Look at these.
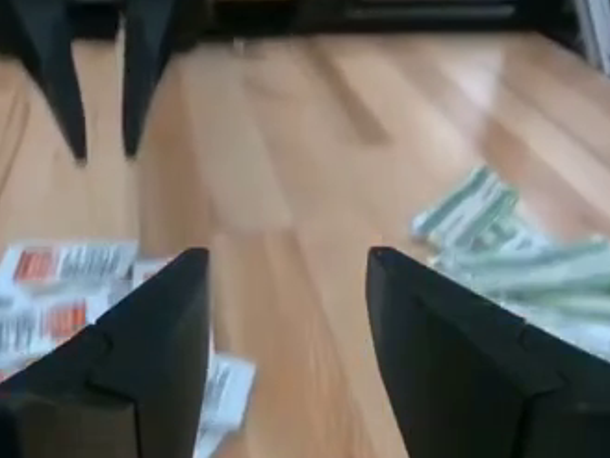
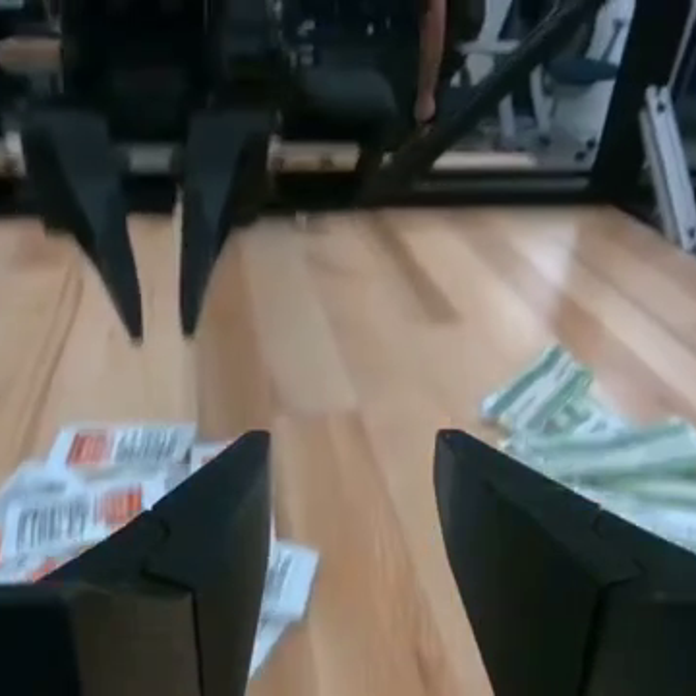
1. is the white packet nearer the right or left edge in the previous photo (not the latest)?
Left.
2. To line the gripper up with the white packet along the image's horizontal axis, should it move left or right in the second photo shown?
Left.
